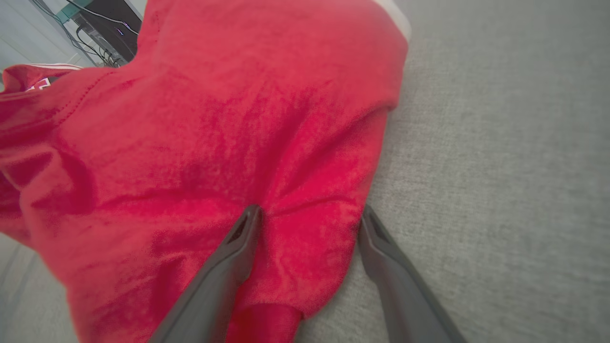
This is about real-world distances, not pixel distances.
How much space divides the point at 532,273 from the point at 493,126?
57 millimetres

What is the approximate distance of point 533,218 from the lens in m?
0.070

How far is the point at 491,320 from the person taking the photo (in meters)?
0.063

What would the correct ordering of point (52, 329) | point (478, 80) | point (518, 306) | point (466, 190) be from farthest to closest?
point (52, 329) → point (478, 80) → point (466, 190) → point (518, 306)

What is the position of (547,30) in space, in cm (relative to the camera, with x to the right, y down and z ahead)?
(11.7, -7.7, 10.5)

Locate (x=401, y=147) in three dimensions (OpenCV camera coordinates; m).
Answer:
(0.042, -0.019, 0.102)

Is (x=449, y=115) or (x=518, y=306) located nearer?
(x=518, y=306)

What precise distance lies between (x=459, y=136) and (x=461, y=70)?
0.140 feet

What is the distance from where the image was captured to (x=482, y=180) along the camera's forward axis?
0.268 feet

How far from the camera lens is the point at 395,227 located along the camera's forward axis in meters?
0.086

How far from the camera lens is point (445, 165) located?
90 mm

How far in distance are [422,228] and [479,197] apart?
2.2cm

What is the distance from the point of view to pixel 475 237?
0.243 ft

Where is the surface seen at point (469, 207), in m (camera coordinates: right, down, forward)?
(0.056, 0.006, 0.079)

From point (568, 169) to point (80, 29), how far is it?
2075 millimetres

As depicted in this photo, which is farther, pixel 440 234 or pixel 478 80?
pixel 478 80

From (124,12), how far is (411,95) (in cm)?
195.3

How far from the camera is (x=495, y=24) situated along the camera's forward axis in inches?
4.73

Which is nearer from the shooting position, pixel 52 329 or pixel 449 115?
pixel 449 115

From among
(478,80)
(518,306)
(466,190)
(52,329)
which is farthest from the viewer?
(52,329)

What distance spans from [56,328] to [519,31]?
0.334m

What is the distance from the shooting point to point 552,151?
77mm

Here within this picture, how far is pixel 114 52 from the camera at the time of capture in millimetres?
1383
